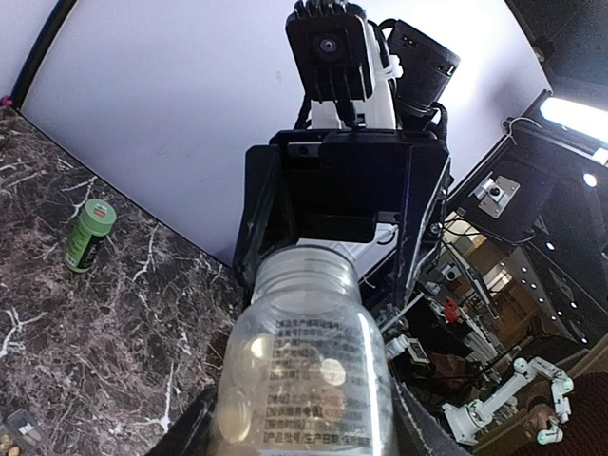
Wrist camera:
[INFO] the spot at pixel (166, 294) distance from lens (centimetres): 52.4
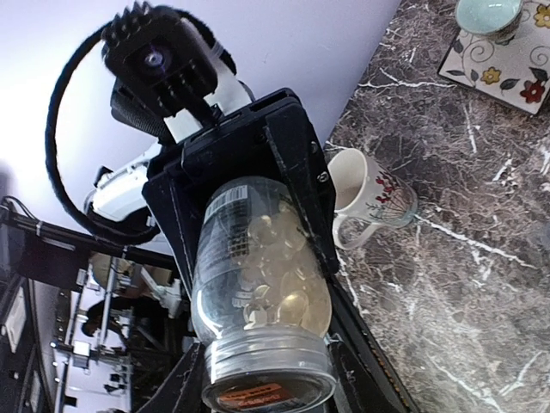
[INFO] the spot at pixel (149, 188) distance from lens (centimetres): 14.8
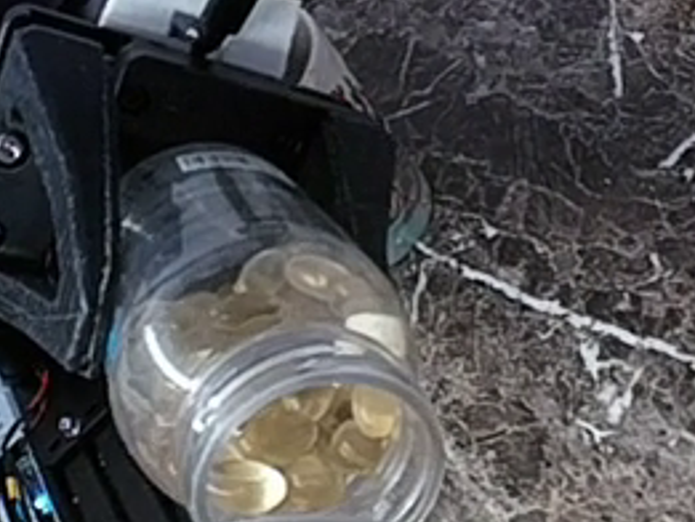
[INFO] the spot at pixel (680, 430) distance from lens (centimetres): 37.8
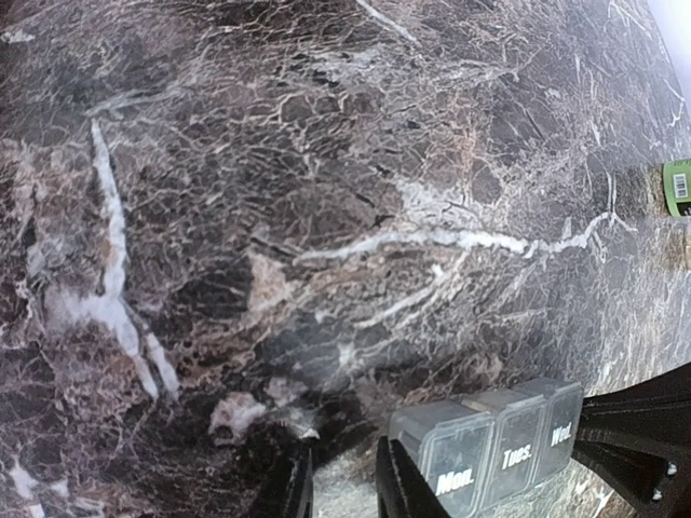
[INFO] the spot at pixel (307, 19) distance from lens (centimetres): 9.8
